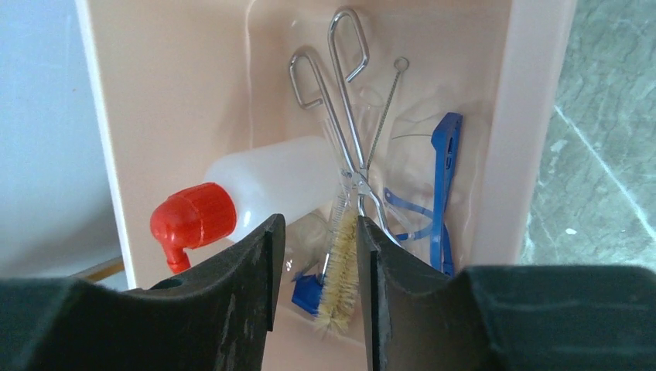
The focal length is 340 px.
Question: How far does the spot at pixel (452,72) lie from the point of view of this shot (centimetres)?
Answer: 21.3

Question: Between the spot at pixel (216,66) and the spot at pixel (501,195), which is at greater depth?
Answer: spot at pixel (216,66)

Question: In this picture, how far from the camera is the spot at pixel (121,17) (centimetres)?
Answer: 17.8

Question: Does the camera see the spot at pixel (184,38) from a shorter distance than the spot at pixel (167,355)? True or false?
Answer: False

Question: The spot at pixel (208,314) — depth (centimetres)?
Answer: 6.0

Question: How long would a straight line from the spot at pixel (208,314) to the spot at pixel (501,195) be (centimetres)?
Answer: 7.6

